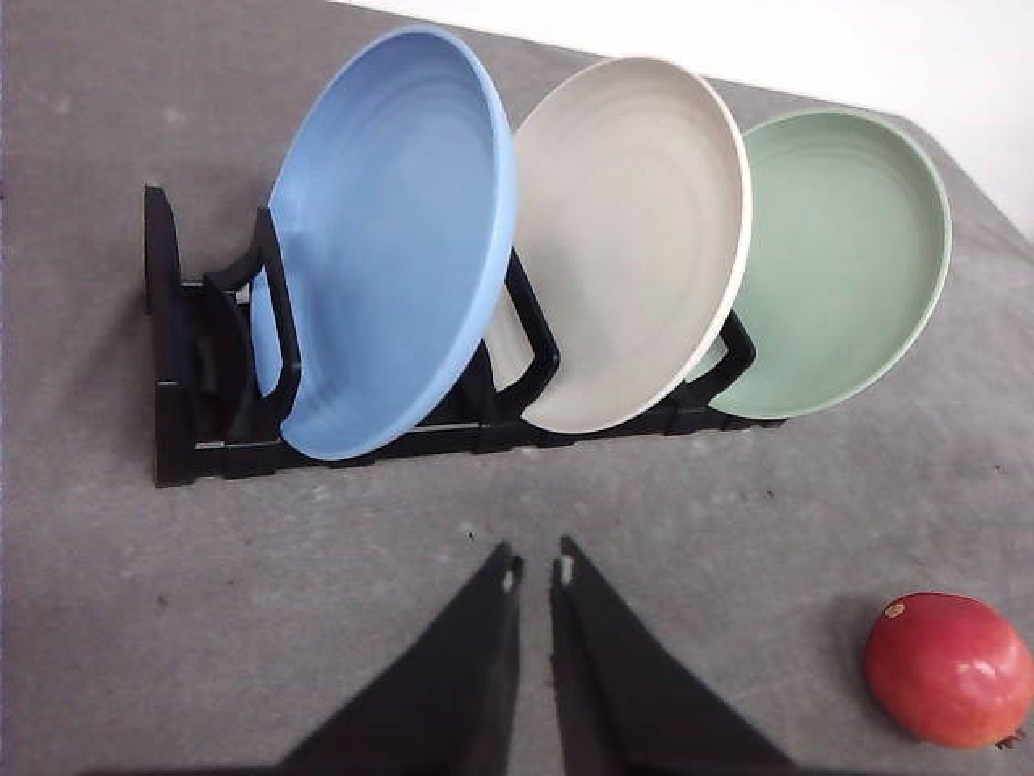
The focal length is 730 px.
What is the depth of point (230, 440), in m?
0.349
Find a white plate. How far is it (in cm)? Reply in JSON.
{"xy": [634, 178], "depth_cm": 41.6}
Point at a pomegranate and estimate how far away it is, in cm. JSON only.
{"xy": [949, 670], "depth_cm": 37.9}
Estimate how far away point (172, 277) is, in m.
0.335
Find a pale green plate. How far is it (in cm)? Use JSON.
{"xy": [852, 222], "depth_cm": 46.8}
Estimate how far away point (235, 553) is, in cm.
34.2
